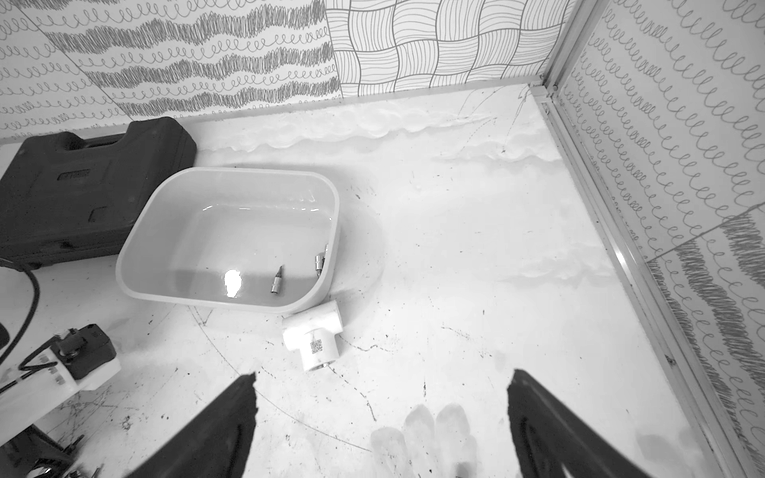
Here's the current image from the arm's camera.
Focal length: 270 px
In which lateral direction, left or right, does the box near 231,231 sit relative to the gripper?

Left

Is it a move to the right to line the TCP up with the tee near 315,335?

No

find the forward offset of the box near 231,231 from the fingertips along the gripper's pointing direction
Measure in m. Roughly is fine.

0.28 m

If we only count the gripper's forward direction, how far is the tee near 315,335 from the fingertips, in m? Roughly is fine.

0.14 m

